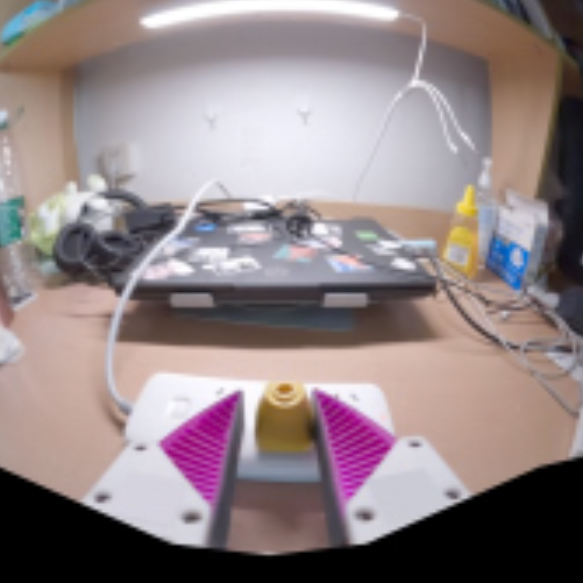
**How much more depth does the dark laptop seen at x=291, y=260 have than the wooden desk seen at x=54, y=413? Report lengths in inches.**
Around 6.2 inches.

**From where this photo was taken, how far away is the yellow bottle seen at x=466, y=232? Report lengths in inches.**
Around 16.3 inches.

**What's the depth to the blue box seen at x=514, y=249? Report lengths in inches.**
Around 16.6 inches.

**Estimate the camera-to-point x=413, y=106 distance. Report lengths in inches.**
Around 23.4 inches.

